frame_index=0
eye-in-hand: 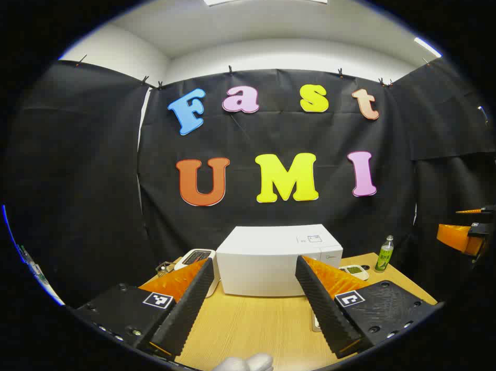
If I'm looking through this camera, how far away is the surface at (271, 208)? ~898 mm.
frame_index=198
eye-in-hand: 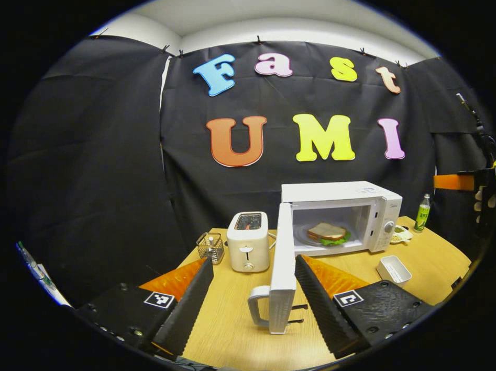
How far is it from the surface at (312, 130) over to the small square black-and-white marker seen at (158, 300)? ~944 mm.
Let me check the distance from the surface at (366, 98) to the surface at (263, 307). ~1252 mm.
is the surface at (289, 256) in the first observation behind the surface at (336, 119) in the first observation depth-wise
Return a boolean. False
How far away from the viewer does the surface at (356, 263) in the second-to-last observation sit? ~621 mm.
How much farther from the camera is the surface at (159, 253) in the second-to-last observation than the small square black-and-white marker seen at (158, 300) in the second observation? 839 mm.
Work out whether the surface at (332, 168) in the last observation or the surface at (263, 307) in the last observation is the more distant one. The surface at (332, 168) in the last observation.
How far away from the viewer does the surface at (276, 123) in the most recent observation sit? ~820 mm.
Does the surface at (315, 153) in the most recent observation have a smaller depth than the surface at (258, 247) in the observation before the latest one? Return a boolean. False
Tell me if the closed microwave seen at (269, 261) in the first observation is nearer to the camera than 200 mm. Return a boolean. False
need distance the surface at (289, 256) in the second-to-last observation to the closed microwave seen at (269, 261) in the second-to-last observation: ~65 mm.
